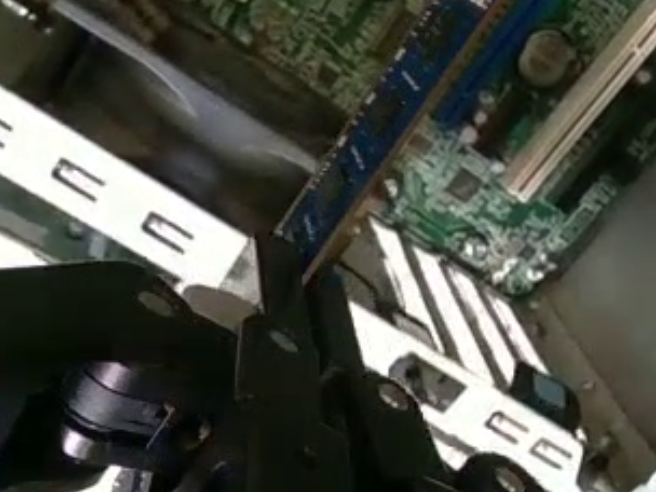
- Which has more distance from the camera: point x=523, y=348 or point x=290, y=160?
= point x=523, y=348
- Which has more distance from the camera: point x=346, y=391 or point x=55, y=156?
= point x=55, y=156
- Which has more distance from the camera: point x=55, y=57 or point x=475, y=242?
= point x=475, y=242
